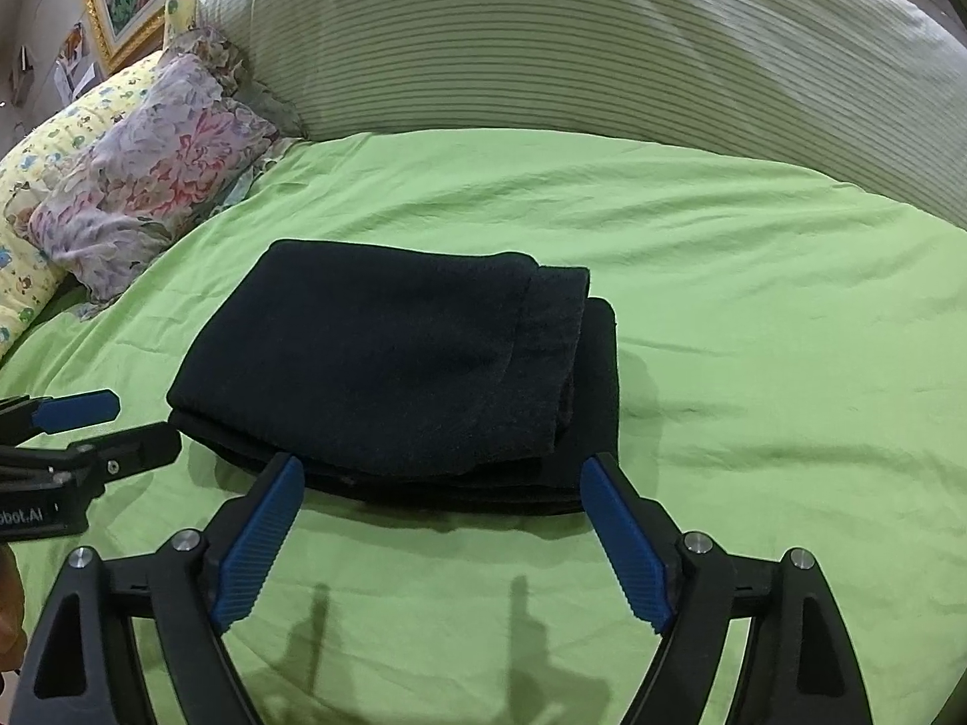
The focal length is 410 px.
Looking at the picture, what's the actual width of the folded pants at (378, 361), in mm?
152

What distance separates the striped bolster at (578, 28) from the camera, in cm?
34.8

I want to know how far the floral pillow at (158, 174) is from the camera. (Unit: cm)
47.7

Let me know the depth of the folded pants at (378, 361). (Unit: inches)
8.3

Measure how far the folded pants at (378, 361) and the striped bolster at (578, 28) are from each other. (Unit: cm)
44.6

